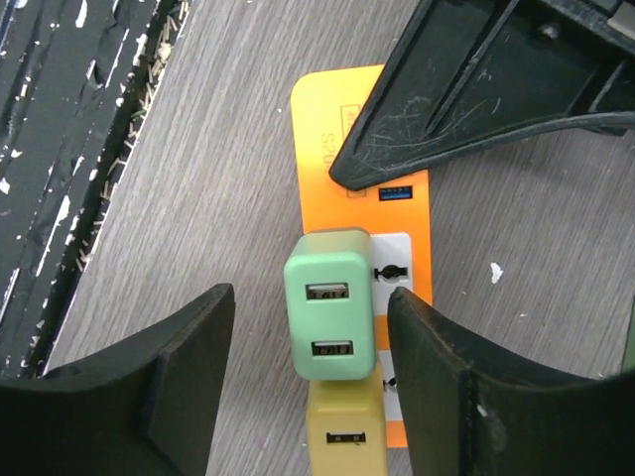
Q1. Which is farther from the spot the photo was taken from, the strip at (323, 149) or the mint-green plug at (329, 306)?
A1. the strip

Q2. Checking: how far is point (524, 84) from my camera right now, in cm?
A2. 13.6 centimetres

Q3. What is the distance between the camera and point (363, 120), in cm?
A3. 14.2 centimetres

Q4. what's the real distance the strip at (323, 149) to the mint-green plug at (329, 306)
Report lengths in cm.
A4. 7.1 centimetres

